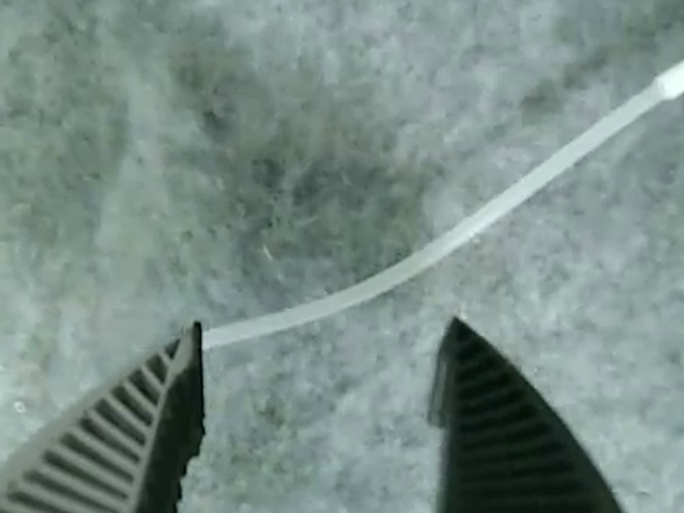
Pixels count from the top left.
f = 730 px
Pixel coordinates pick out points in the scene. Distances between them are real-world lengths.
pixel (247, 88) distance from pixel (83, 448)	0.077 m.
pixel (335, 406) distance from pixel (356, 284)	0.028 m.
pixel (403, 359) distance from pixel (220, 122)	0.062 m.
depth reading for pixel (335, 406)	0.157 m.
depth at pixel (403, 359)	0.155 m.
measured depth of pixel (220, 122)	0.145 m.
distance from camera to pixel (356, 284)	0.150 m.
